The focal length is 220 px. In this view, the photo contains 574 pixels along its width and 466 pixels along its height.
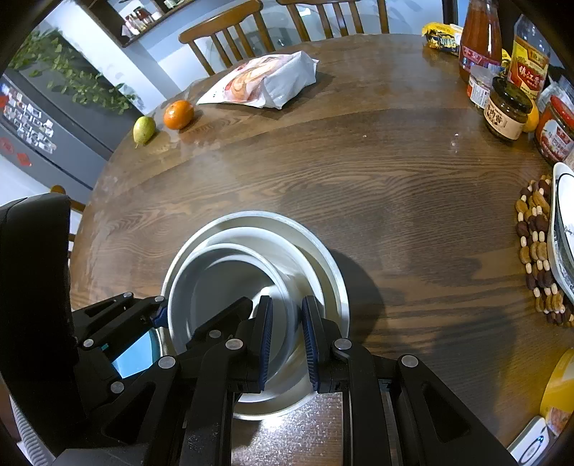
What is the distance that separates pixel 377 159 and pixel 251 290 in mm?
173

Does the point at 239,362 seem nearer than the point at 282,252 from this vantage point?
Yes

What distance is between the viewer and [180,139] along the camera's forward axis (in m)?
0.340

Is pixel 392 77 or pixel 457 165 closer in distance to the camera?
pixel 457 165

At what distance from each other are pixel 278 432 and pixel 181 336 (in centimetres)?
12.3

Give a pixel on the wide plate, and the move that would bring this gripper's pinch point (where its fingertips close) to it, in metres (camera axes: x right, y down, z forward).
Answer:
(324, 258), offset (0.021, -0.029, -0.005)

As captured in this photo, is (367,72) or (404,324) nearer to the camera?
(404,324)

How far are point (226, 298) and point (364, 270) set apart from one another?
109 millimetres

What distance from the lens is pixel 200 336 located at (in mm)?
104

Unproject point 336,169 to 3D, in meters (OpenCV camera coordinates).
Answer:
(0.052, -0.077, 0.210)

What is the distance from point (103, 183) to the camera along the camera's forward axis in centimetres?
44.7

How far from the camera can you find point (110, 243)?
319 mm

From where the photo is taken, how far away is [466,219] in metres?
0.150

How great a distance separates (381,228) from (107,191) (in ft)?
1.916

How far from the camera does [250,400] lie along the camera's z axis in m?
0.113

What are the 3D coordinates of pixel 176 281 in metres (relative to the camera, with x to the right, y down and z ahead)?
(-0.070, 0.024, 0.129)

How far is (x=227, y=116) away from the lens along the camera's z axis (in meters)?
0.313

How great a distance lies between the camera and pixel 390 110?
0.215 m
